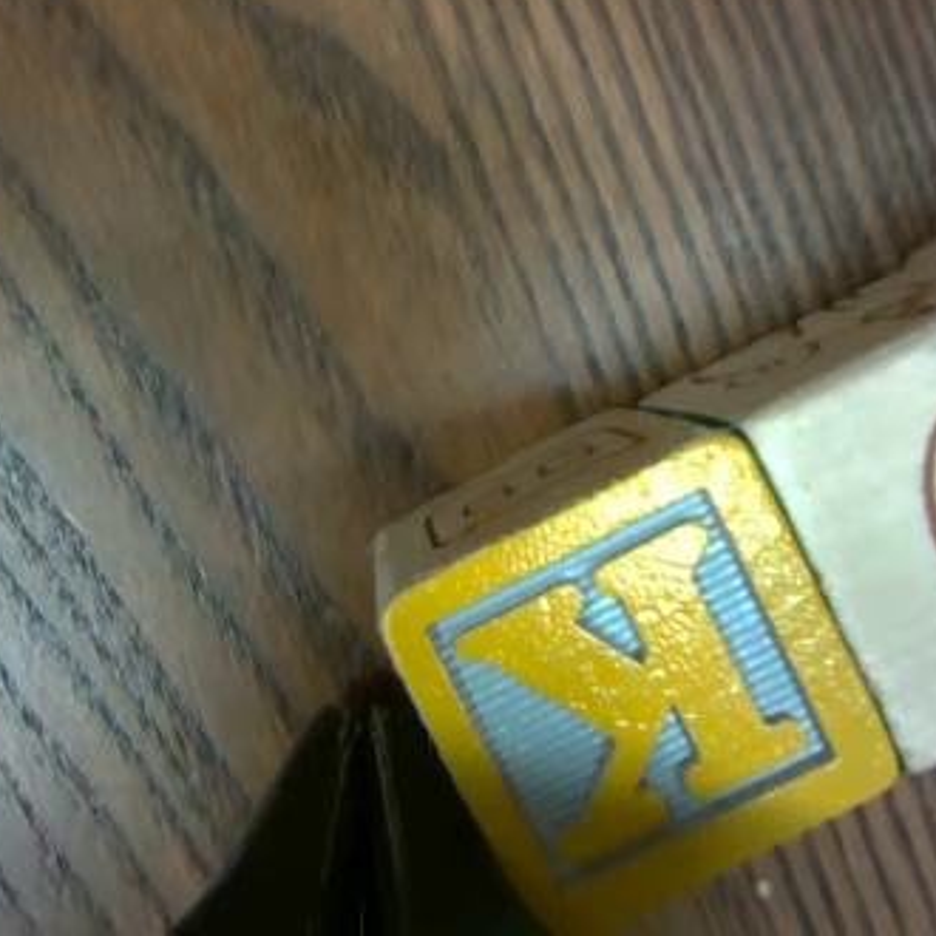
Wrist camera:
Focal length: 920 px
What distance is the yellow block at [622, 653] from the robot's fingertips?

Around 3.5 cm to the yellow block at [622, 653].

